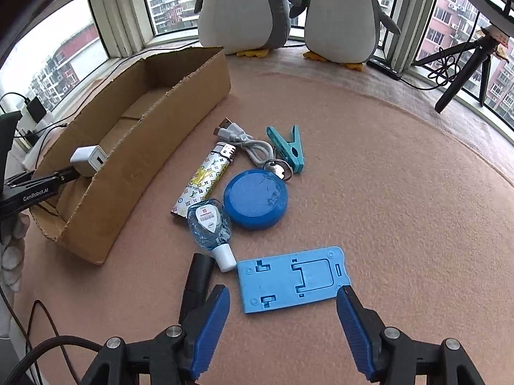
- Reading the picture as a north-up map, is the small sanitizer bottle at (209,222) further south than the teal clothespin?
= yes
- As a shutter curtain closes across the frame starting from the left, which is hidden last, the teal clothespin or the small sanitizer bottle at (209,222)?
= the teal clothespin
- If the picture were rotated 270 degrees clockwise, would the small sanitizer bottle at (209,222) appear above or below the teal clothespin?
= below
